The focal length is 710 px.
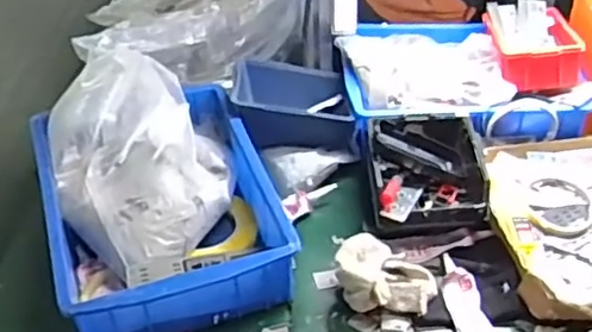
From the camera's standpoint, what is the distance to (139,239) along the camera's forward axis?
2.318 ft

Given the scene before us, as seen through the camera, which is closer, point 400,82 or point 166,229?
point 166,229

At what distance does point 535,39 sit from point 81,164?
0.534 metres

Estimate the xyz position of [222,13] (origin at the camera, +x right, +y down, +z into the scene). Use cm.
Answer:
(-8.6, -18.6, 90.6)

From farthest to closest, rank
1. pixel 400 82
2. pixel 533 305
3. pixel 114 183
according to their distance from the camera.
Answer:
pixel 400 82 → pixel 114 183 → pixel 533 305

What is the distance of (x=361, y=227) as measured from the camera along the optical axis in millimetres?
779

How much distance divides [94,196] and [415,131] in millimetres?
336

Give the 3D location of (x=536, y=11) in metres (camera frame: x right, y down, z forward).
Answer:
(0.311, -0.202, 0.889)

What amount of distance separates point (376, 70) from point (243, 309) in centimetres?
31.9

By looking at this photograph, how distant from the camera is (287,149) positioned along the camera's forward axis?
2.785 ft

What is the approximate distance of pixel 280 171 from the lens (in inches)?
32.16

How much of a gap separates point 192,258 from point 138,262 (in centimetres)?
4.9

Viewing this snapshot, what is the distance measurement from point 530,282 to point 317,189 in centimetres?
26.4

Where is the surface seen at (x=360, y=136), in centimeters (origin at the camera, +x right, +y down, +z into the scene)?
(7.4, -3.4, 81.2)

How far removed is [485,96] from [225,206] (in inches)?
12.65

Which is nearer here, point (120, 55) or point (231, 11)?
point (120, 55)

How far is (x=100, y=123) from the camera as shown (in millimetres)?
780

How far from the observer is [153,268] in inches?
27.41

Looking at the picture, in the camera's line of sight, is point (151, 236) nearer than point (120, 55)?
Yes

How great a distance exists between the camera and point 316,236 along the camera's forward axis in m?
0.779

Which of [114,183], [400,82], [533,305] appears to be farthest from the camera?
[400,82]

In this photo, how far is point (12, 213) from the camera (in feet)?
2.742

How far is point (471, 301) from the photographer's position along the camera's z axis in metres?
0.676
